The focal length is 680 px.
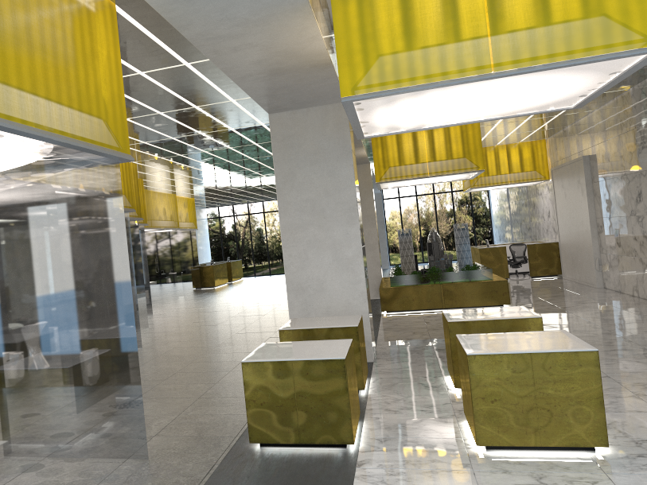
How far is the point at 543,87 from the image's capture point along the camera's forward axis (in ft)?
29.5

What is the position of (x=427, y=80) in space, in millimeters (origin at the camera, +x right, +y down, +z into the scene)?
(1069, -1740, 7873)

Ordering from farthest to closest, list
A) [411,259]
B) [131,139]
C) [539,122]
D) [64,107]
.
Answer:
[539,122] > [411,259] > [131,139] > [64,107]

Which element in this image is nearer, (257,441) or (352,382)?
(257,441)

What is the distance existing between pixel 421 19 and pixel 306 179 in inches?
278

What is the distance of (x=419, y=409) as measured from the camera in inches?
418

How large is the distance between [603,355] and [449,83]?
322 inches

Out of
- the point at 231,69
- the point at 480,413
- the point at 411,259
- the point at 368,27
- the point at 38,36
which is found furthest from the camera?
the point at 411,259

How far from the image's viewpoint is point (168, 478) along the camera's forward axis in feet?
25.4

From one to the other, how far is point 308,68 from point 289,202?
13.1ft

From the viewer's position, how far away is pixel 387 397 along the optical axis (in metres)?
11.5

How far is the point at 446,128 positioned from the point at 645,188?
5281 mm

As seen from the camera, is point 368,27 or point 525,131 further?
point 525,131

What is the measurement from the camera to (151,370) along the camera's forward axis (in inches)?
583

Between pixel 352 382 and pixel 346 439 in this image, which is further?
pixel 352 382

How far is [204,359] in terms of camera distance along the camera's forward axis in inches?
628

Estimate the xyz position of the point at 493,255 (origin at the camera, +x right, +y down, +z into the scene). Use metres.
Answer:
(7.07, 0.57, 32.64)

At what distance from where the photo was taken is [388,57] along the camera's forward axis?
7.90 meters

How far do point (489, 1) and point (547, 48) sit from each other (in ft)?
2.46

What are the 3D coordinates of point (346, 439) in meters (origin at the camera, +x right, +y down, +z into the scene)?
(0.24, 2.39, 8.62)

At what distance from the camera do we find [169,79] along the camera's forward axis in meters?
12.6

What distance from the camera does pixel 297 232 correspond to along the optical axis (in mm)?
14746

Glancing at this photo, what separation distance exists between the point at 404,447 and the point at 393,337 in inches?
357
